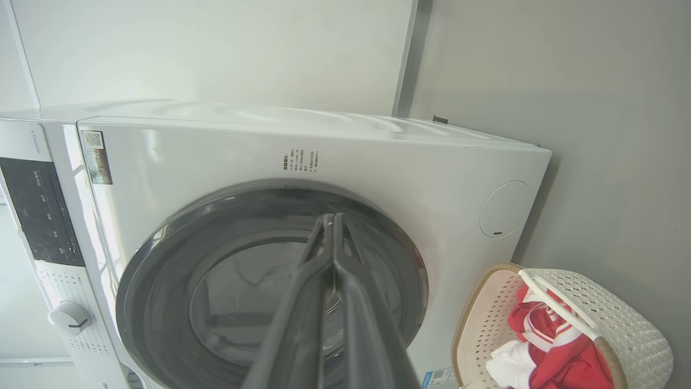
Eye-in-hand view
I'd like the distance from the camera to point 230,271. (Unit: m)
Around 0.440 m

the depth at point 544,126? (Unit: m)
Around 0.502 m

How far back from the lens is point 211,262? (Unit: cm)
Around 40.6 cm

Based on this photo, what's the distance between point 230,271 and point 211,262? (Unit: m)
Around 0.042 m

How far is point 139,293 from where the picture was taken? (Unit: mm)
Around 371 mm

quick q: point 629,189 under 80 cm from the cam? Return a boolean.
True

